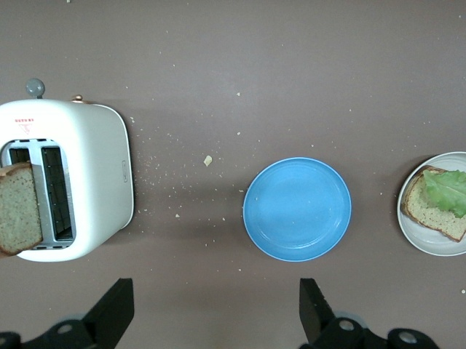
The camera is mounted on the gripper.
1. What's the distance from my viewpoint to the lettuce?
(A) 0.271 m
(B) 0.144 m
(C) 0.952 m
(D) 0.508 m
(D)
2. Set the gripper width for the blue plate: how wide is it?
(A) 0.108 m
(B) 0.197 m
(B)
3. Find the distance between the white toaster and the camera.
(A) 0.141 m
(B) 0.226 m
(C) 0.088 m
(D) 0.362 m
(D)
